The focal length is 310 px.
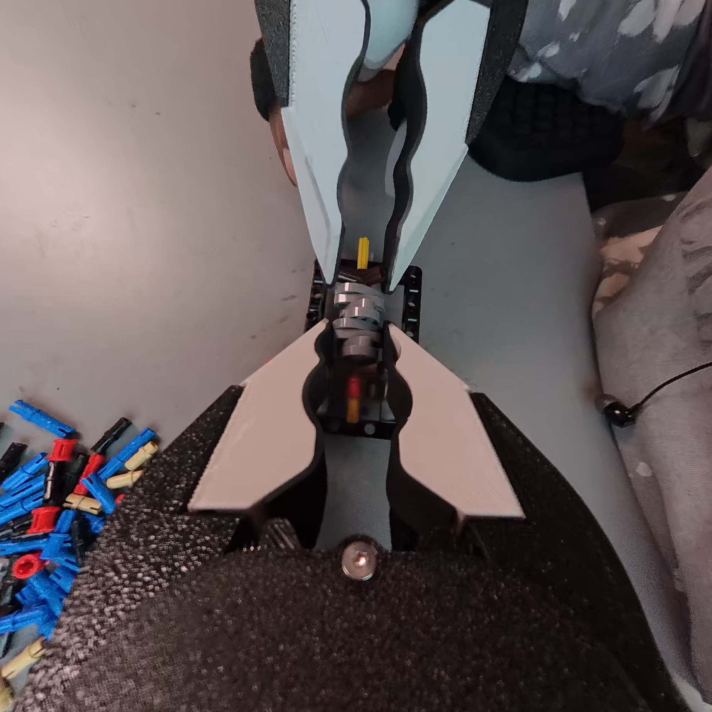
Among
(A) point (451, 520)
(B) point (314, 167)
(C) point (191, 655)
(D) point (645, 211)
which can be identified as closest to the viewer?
(C) point (191, 655)

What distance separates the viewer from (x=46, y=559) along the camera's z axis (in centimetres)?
11.4

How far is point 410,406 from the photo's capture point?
0.091 meters

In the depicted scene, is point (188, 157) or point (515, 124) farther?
point (515, 124)

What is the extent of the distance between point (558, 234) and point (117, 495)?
0.311 m

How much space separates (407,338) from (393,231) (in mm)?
48

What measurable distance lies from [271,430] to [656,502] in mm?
216

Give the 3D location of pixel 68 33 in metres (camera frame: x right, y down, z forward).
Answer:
(-0.165, -0.185, 0.183)

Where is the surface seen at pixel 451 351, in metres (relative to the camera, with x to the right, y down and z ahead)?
(0.057, -0.002, 0.187)

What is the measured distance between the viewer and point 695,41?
0.222 m

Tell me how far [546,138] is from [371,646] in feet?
0.994

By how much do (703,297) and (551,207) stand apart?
0.116 m

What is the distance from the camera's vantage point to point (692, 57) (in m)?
0.228

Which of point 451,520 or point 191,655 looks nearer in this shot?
point 191,655

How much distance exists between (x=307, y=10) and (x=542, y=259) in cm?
19.8

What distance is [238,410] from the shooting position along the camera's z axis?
0.286ft

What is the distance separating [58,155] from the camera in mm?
163

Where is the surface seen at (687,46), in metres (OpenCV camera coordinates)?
(0.237, -0.221, 0.225)

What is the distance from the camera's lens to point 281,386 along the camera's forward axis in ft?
0.318

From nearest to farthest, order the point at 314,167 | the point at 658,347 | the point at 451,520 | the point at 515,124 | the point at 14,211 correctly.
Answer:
the point at 451,520 → the point at 314,167 → the point at 14,211 → the point at 658,347 → the point at 515,124

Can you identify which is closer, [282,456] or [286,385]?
[282,456]

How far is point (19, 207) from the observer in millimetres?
151

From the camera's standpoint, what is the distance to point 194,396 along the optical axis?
14.7 cm
